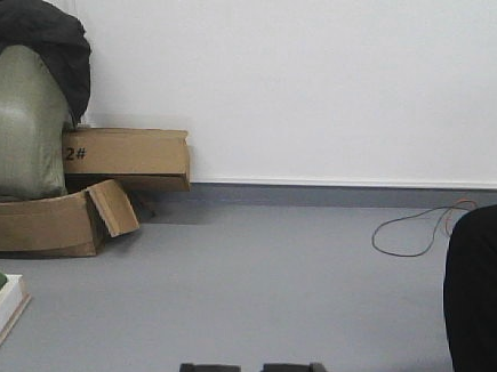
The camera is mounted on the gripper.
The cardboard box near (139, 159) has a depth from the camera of 222 centimetres.
